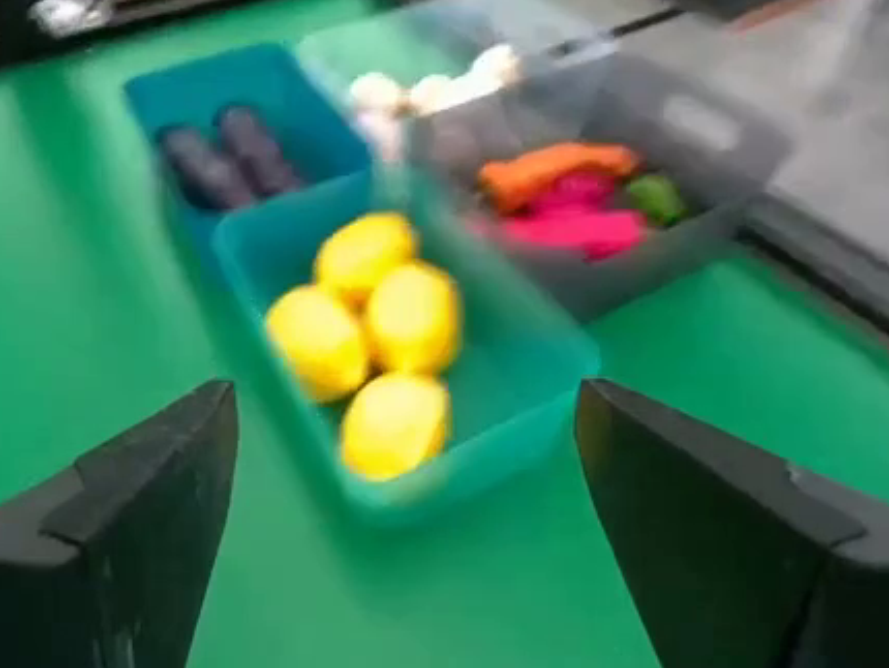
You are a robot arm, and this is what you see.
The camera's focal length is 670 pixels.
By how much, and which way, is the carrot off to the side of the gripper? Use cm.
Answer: Best guess: 13.4 cm to the right.
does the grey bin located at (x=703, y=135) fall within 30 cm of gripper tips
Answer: No.
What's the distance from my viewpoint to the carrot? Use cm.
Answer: Around 46.4 cm.
